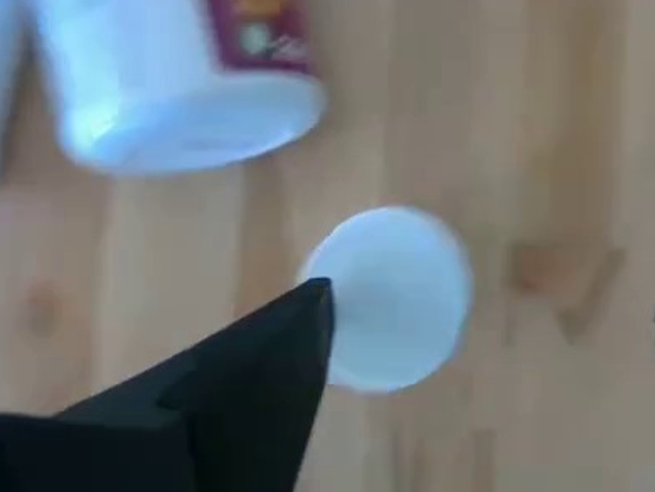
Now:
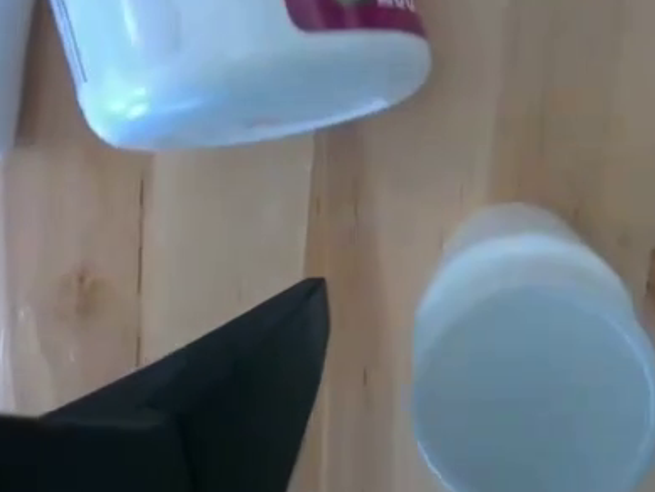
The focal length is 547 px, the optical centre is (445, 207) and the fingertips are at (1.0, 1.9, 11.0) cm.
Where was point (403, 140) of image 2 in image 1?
[313, 168]
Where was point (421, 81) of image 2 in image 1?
[319, 115]
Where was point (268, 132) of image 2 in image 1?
[204, 158]
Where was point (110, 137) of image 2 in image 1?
[85, 152]
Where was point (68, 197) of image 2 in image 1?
[35, 227]
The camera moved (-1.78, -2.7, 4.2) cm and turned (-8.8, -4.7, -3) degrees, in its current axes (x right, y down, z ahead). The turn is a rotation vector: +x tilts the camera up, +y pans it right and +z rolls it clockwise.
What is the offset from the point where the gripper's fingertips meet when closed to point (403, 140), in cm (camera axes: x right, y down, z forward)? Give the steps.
Match in image 1: (313, 168)
Lens distortion: small
With the camera's turn undone = (313, 168) rotated by (8.8, 4.7, 3) degrees = (362, 77)
Disparity in y = 77 - 140 = -63 px
Pixels from centre = 77 - 207 = -130 px
Depth = (focal length · move down - pixels from centre · move ahead) / disparity = (547 · (-2.7) - (-130) · 4.2) / (-63) = (-1476.9 - (-546)) / (-63) = -930.9 / (-63) = 14.8 cm
Right of the camera = (x - centre x) · depth / focal length = (403 - 445) · 14.8 / 547 = -1.1 cm
Down from the camera = (y - centre y) · depth / focal length = (140 - 207) · 14.8 / 547 = -1.8 cm
From the fingertips = (right, down, depth) - fingertips = (-1.1, -1.8, 14.8) - (1.0, 1.9, 11.0) = (-2.1, -3.7, 3.8) cm
Would the fingertips close on that exact spot? no
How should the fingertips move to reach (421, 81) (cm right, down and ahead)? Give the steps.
Match in image 1: (319, 115)
Lens distortion: small
With the camera's turn undone = (319, 115) rotated by (8.8, 4.7, 3) degrees = (369, 22)
Disparity in y = 22 - 81 = -59 px
Pixels from centre = 22 - 207 = -185 px
Depth = (focal length · move down - pixels from centre · move ahead) / disparity = (547 · (-2.7) - (-185) · 4.2) / (-59) = (-1476.9 - (-777)) / (-59) = -699.9 / (-59) = 11.9 cm
Right of the camera = (x - centre x) · depth / focal length = (421 - 445) · 11.9 / 547 = -0.5 cm
Down from the camera = (y - centre y) · depth / focal length = (81 - 207) · 11.9 / 547 = -2.7 cm
From the fingertips = (right, down, depth) - fingertips = (-0.5, -2.7, 11.9) - (1.0, 1.9, 11.0) = (-1.5, -4.6, 0.9) cm
Would the fingertips close on that exact spot? no
